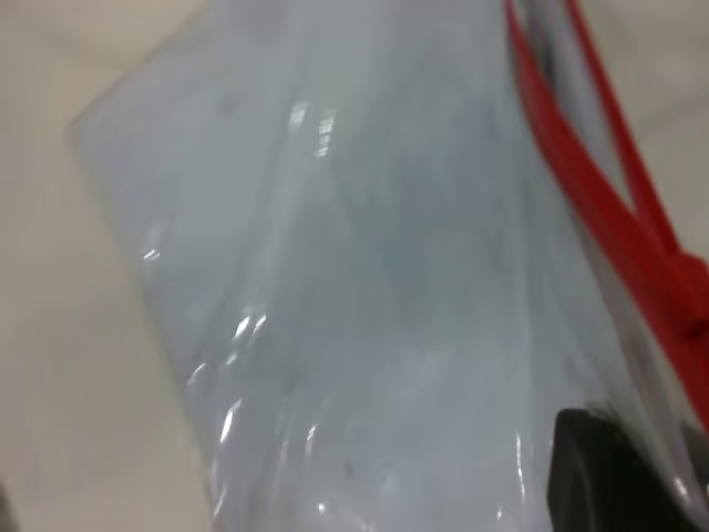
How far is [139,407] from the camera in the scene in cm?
29.8

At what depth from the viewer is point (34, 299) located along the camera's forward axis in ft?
1.084

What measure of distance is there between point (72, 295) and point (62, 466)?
7.8 centimetres

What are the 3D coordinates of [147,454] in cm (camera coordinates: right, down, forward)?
(-8.6, 7.9, 29.3)

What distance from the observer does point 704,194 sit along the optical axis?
22.2 cm

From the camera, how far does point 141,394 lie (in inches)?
11.77

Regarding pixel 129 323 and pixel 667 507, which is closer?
pixel 667 507

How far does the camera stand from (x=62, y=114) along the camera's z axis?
0.341 metres

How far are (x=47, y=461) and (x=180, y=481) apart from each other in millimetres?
77

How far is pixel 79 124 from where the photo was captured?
0.335 meters

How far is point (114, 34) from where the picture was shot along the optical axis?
0.335m

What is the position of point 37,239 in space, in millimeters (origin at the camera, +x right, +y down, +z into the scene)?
(-153, -16, 335)

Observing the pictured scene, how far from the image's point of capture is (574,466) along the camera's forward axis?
4.16 inches

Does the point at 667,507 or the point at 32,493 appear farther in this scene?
the point at 32,493

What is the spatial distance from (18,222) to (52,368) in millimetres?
78

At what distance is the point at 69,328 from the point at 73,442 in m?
0.052

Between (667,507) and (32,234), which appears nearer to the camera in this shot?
(667,507)

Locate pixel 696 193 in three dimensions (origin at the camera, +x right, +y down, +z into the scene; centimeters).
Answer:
(11.4, -2.6, 22.3)

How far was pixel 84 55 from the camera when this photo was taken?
0.341 m

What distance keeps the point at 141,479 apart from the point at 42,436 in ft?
0.196
